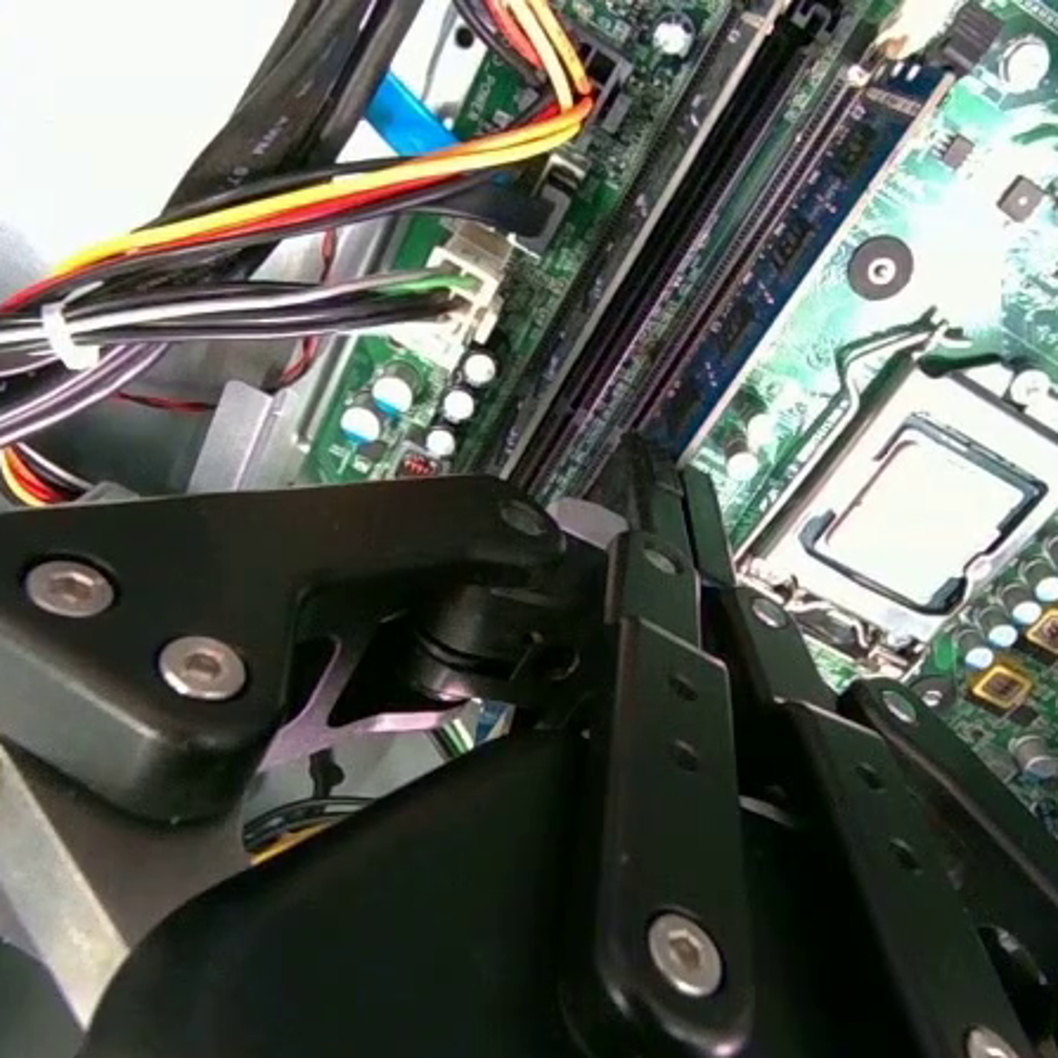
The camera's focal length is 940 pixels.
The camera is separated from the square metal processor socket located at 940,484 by 19.3cm.
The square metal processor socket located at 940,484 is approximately 5.5cm in width.
